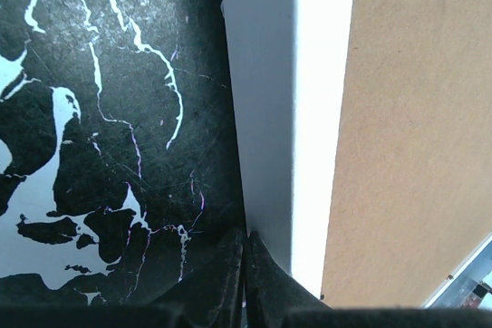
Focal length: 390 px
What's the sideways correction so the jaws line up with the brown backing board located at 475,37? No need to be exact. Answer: 0.10 m right, roughly.
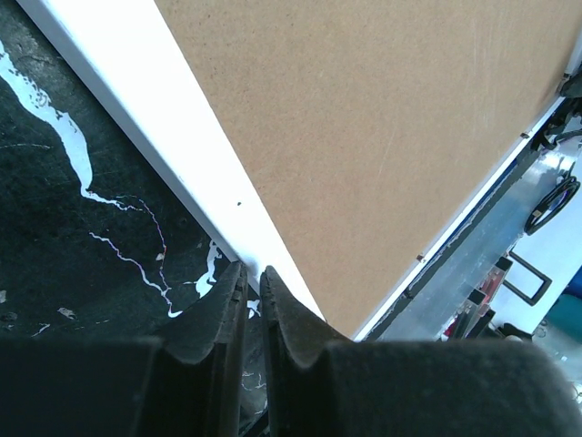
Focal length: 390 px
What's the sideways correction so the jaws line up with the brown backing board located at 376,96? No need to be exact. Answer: 0.05 m right, roughly.
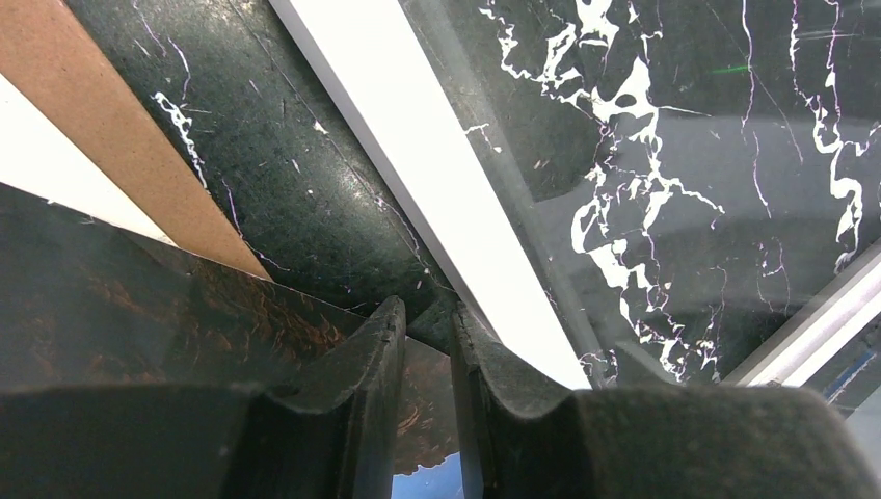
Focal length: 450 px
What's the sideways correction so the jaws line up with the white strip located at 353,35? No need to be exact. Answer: 0.02 m left, roughly.
